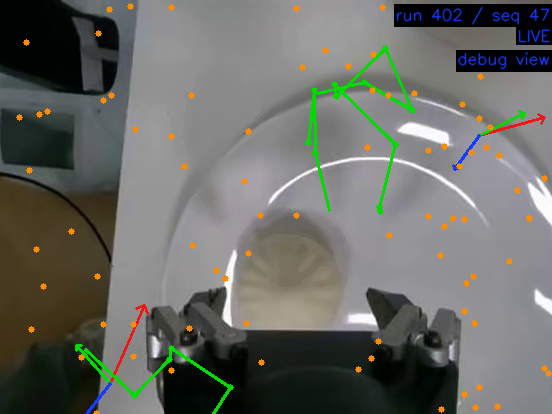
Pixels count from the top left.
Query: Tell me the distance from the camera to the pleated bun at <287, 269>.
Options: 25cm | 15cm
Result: 25cm
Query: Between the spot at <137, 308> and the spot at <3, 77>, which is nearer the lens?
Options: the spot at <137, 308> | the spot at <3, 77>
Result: the spot at <137, 308>
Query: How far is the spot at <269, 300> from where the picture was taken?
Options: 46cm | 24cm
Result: 24cm
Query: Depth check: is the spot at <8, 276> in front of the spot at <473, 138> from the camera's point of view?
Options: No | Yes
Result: No
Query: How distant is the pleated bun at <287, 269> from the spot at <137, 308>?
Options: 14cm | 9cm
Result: 14cm
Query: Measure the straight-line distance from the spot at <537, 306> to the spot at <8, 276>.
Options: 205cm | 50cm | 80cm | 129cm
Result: 129cm
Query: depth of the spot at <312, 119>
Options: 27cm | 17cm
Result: 27cm
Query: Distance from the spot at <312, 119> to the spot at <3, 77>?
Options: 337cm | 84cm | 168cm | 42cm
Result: 84cm
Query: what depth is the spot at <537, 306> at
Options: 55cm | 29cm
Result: 29cm
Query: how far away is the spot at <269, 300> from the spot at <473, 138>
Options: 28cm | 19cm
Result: 19cm
